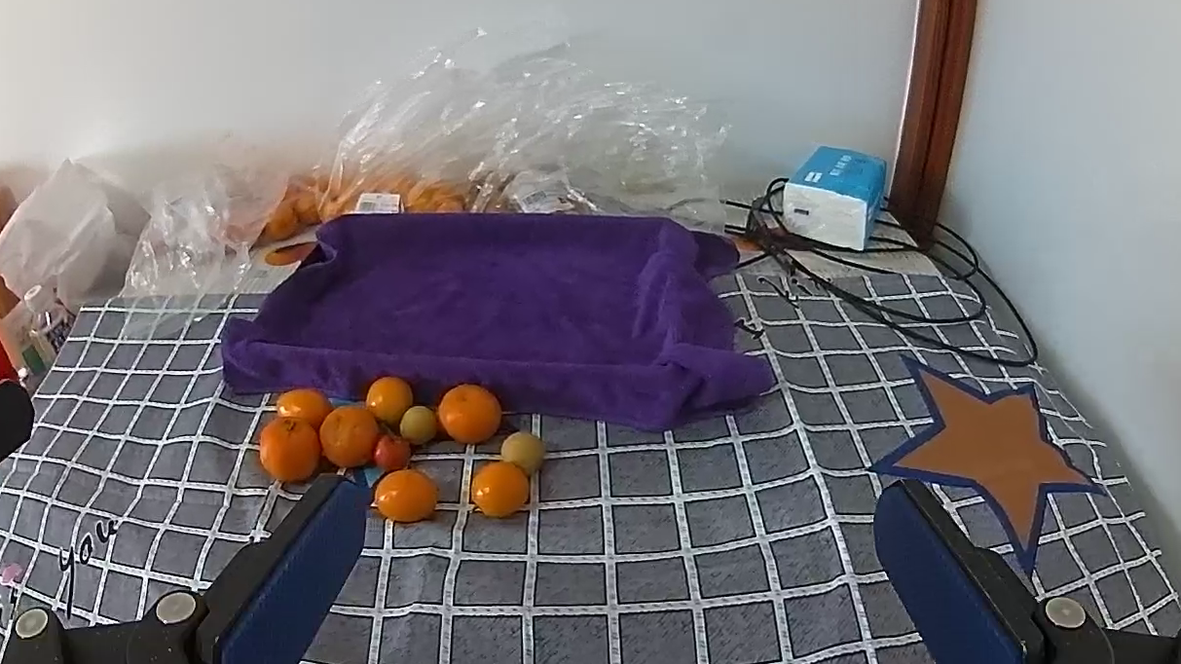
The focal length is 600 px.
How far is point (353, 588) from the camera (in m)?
0.28
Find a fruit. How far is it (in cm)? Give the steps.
Location: (470, 412)
Edge pixels: (438, 407), (501, 420)
Apparent size = √((501 − 438)² + (420 − 407)²) = 64 px
True size ≈ 4.1 cm
Distance from the camera = focal length × true size / apparent size = 600 × 4.1 / 64 = 38.4 cm
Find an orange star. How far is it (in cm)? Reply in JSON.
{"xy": [989, 443], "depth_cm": 36.0}
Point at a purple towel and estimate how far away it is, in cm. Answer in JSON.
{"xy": [572, 315], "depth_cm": 47.6}
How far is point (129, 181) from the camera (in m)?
0.64
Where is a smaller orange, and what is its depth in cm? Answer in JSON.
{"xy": [498, 491], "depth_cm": 32.2}
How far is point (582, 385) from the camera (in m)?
0.38
